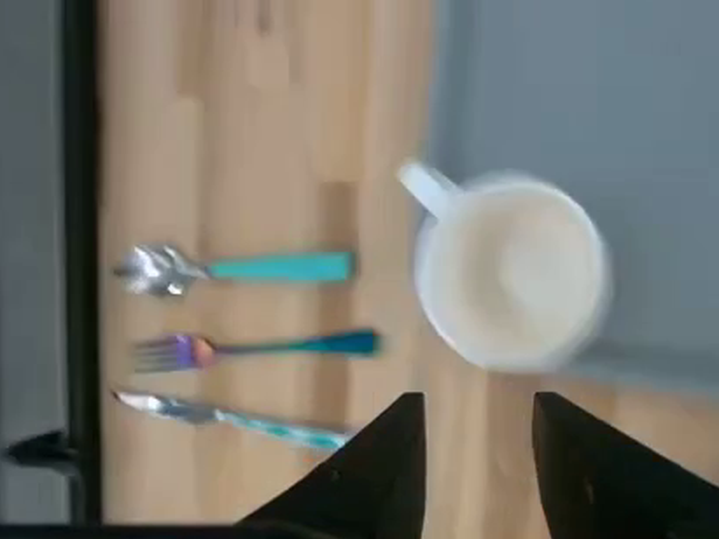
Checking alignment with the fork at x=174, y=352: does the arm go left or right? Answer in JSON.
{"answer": "left"}
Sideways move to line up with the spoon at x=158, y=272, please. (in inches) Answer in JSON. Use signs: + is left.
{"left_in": 8.5}
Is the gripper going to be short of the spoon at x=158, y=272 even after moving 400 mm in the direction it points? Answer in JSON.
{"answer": false}
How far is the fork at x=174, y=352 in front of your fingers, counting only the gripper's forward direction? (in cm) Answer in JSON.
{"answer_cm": 30.8}
